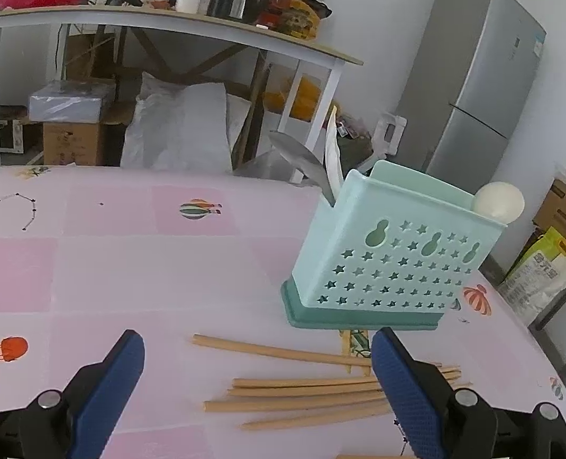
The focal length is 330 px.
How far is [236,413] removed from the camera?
18.5cm

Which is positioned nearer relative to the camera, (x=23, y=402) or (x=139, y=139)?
(x=23, y=402)

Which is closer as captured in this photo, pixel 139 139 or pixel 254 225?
pixel 254 225

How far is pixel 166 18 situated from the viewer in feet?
2.20

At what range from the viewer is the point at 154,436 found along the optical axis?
0.498 ft

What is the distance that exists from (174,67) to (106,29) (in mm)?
466

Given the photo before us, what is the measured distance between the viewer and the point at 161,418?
0.537 ft

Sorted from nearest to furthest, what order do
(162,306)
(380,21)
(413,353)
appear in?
(162,306), (413,353), (380,21)

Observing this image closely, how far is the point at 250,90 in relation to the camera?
1600 millimetres

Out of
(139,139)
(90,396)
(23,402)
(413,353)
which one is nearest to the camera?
(90,396)

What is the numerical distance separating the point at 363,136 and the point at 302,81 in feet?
1.76

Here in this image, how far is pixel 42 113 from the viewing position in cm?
85.0

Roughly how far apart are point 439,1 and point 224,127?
5.906 ft

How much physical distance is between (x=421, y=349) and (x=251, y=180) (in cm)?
33.2

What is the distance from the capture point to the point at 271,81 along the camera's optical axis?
1.94 m

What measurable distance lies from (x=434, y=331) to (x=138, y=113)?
1.18 meters

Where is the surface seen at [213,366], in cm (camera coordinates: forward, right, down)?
(21.1, -4.8, 9.6)

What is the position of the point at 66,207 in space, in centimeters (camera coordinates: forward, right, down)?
(29.3, -23.1, -2.7)

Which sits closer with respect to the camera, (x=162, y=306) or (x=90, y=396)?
(x=90, y=396)

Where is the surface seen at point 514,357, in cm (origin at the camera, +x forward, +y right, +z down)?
(32.6, 31.2, 16.3)

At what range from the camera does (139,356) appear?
0.10 metres

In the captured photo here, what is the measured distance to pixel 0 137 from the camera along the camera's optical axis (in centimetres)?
109.1

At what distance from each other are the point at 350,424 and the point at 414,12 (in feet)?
8.10
